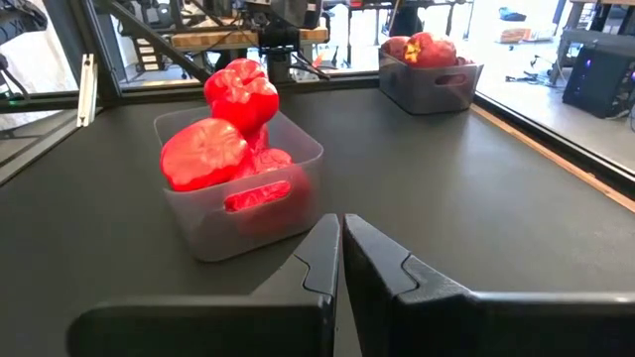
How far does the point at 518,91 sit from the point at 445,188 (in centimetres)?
333.4

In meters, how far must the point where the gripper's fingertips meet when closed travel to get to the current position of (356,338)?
0.15

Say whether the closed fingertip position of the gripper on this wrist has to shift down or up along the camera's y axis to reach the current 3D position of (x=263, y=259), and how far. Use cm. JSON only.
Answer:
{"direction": "down", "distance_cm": 5.4}

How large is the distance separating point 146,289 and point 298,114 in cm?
40.6

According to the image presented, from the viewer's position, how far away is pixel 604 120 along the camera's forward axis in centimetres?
243.4

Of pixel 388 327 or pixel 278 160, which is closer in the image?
pixel 388 327

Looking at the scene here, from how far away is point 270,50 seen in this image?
2.199 ft

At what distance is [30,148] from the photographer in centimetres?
51.0

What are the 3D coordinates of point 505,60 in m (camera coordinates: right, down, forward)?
(2.066, -1.295, 3.520)

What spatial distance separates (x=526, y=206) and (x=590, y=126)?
8.911 feet

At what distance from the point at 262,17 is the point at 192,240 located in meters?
0.49

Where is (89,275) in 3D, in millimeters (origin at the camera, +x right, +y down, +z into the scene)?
(-202, 86, 283)

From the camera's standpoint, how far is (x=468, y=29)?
3.79 meters

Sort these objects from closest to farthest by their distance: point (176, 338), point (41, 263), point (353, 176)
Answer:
point (176, 338) < point (41, 263) < point (353, 176)

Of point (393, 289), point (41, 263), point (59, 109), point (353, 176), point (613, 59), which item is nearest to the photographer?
point (393, 289)

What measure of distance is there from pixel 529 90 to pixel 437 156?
10.994 ft

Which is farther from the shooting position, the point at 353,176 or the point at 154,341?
the point at 353,176

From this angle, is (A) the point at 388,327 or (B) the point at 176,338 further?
(A) the point at 388,327

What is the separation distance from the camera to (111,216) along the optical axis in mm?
352

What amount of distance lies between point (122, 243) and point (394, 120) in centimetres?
43.6

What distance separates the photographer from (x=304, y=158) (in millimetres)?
326

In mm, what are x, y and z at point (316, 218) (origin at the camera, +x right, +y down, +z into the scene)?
(-2, 41, 328)

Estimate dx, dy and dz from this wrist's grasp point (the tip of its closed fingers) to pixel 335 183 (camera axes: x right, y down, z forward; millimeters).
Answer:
(11, -12, 284)

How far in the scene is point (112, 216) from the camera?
0.35 metres

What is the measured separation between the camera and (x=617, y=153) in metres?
2.03

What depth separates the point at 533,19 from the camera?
357.8 cm

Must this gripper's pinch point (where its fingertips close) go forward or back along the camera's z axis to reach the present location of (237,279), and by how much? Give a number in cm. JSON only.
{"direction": "forward", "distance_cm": 16.5}
